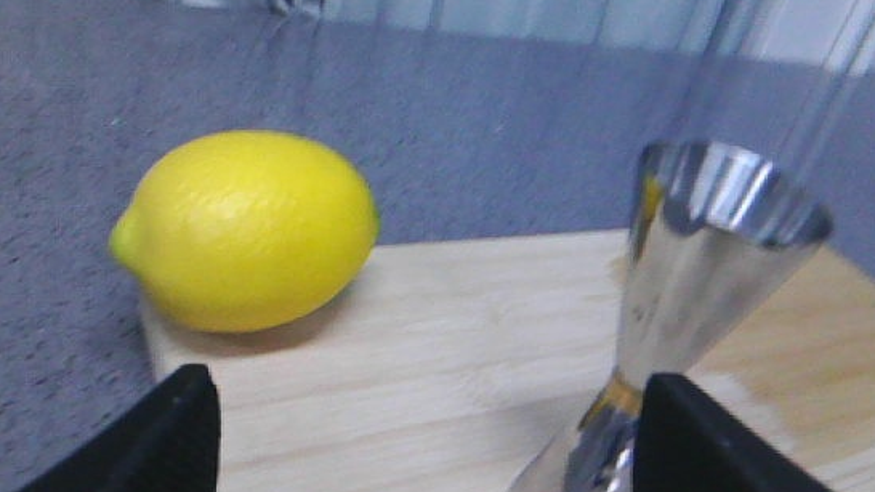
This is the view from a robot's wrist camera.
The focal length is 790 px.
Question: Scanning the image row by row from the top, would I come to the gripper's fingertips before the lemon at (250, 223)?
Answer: No

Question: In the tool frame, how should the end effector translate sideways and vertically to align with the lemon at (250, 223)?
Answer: Left: 2.2 inches, then down: 0.8 inches

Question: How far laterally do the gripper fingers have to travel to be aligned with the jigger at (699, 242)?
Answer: Right: 2.4 inches

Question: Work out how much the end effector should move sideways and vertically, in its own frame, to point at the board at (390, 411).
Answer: Left: 0.5 inches, then down: 3.4 inches

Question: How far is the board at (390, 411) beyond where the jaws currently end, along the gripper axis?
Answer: Roughly 4.9 inches

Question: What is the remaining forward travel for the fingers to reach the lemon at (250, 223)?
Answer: Roughly 5.1 inches

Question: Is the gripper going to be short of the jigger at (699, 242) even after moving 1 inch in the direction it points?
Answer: Yes

